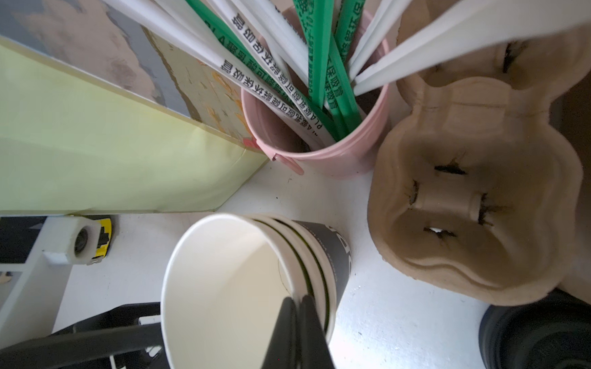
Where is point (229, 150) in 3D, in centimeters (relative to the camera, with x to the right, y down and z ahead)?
(-6.3, -3.1, 22.0)

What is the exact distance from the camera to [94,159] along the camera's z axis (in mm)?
147

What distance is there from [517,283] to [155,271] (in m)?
0.390

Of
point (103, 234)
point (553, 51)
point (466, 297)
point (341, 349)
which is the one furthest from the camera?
point (103, 234)

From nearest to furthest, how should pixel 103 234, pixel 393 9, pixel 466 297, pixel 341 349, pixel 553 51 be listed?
1. pixel 393 9
2. pixel 553 51
3. pixel 466 297
4. pixel 341 349
5. pixel 103 234

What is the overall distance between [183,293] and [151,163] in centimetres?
9.7

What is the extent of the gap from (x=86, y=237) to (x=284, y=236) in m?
0.175

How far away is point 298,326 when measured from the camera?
3.11 inches

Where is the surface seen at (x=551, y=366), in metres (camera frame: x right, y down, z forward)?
(0.158, 0.106, 0.139)

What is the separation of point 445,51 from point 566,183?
0.406ft

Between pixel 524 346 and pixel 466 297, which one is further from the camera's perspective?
pixel 466 297

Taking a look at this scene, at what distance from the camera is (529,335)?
147 millimetres

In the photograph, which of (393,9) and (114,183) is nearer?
(393,9)

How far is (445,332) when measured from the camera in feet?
0.623

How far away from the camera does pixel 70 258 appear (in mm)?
162

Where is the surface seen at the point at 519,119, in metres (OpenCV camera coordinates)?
(0.135, -0.037, 0.134)

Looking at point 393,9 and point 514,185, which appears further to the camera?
point 514,185

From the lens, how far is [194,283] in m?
0.140

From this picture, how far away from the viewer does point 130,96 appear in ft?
0.424

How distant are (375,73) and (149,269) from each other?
37.9 cm

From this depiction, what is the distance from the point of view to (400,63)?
88 millimetres

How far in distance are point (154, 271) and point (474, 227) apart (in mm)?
386

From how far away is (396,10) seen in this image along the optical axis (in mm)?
97
